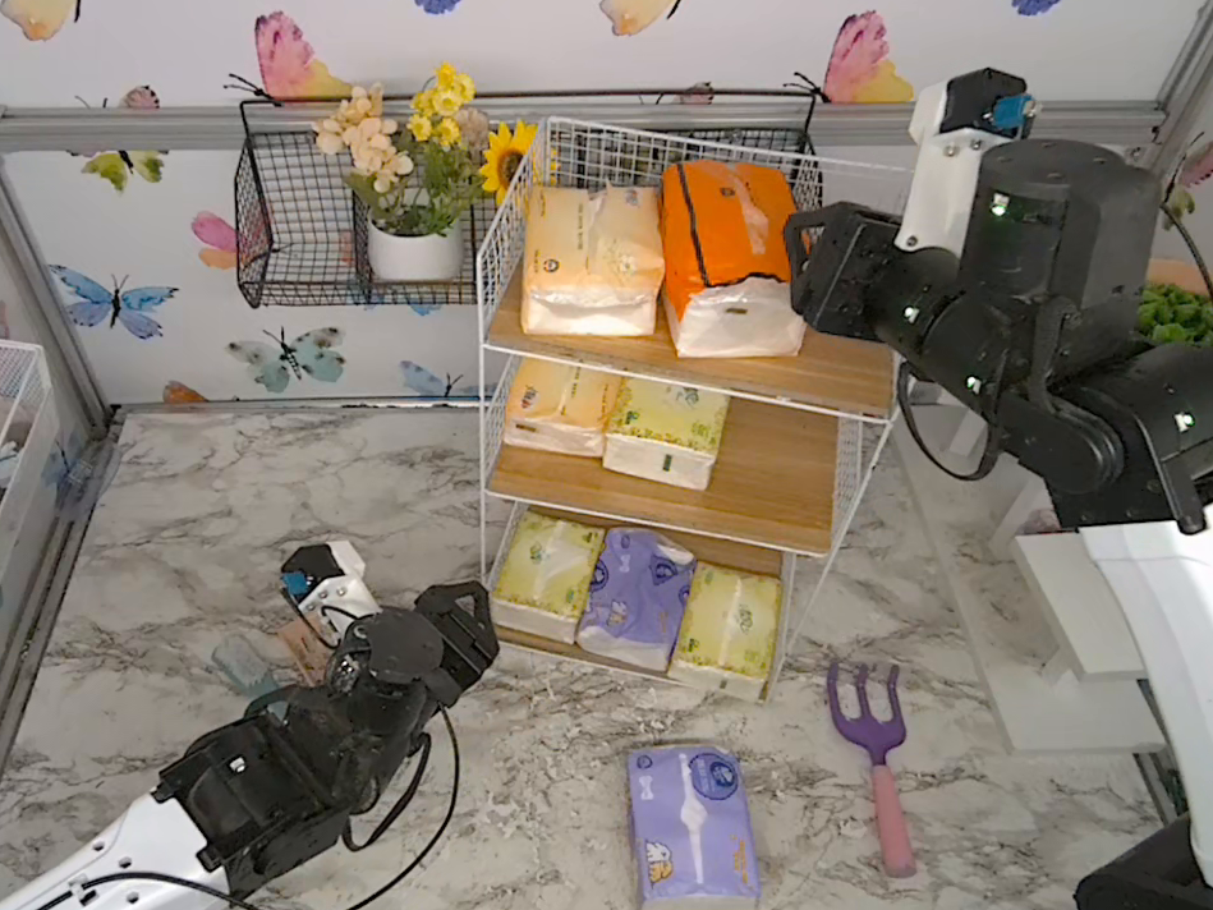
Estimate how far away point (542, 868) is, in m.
0.87
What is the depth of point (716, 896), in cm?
80.6
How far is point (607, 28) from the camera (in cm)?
90.8
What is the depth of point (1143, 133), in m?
0.95
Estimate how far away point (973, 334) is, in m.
0.46
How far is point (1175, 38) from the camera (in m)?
0.91
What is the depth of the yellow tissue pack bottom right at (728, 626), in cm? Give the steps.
Physical span ~ 10.1 cm
Endpoints: (678, 614), (778, 638)
Span in pixels = sqrt((778 - 678)**2 + (638 - 614)**2) = 103 px
Focal length ~ 960 px
Depth = focal length * physical span / span in pixels = 960 * 10.1 / 103 = 94.1 cm
